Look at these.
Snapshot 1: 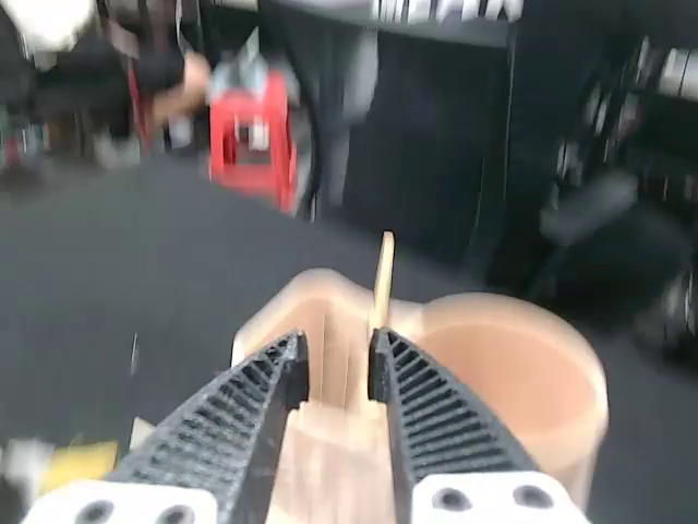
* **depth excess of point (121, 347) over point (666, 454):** 5cm
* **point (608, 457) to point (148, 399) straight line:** 33cm
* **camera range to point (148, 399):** 37cm
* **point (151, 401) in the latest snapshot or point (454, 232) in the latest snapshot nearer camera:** point (151, 401) in the latest snapshot
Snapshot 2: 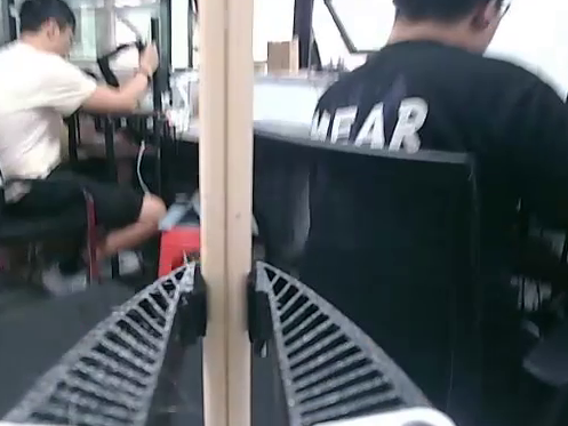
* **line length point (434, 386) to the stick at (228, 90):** 61cm
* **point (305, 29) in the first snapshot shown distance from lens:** 64cm
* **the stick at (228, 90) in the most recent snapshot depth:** 12cm
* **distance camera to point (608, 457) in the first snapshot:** 35cm
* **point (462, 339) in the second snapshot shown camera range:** 62cm
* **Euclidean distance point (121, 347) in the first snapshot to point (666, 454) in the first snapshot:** 42cm
